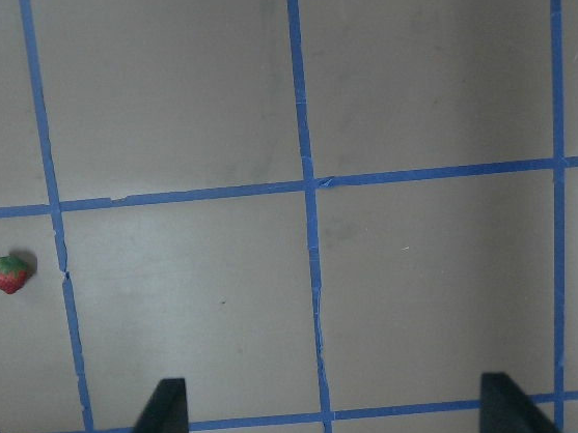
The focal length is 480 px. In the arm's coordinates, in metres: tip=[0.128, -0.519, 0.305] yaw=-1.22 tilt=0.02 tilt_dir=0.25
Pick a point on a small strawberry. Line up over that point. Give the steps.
Small strawberry: at (10, 275)
Where the gripper would land: (309, 248)
Gap right in the picture ≈ -0.276 m
Gap up in the picture ≈ -0.014 m
Picture right, in the arm's axes = (cos(yaw), sin(yaw)) = (cos(-1.22), sin(-1.22)) = (0.344, -0.939)
Picture up, in the arm's axes = (-sin(yaw), cos(yaw)) = (0.939, 0.344)
Move = gap right × picture right + gap up × picture up = -0.276 × (0.344, -0.939) + (-0.014) × (0.939, 0.344) = (-0.108, 0.254) m
Target = tip + move = (0.128, -0.519) + (-0.108, 0.254) = (0.020, -0.265) m
Distance to move = √((-0.108)² + 0.254²) = 0.276 m
Lined up before the move (within 0.02 m)? 0.276 ≥ 0.02, so no
